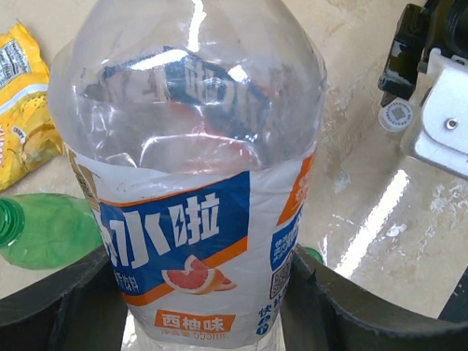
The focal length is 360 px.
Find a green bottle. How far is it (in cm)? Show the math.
Location: (44, 231)
Endpoints: (29, 194), (34, 268)
Size in pixels = sqrt((34 - 29)^2 + (268 - 194)^2) = 74 px
Real size: about 5.4 cm
Distance = focal length * real size / size in pixels = 360 * 5.4 / 74 = 26.3 cm
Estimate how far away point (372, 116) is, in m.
0.371
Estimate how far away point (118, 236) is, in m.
0.090
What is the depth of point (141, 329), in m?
0.118
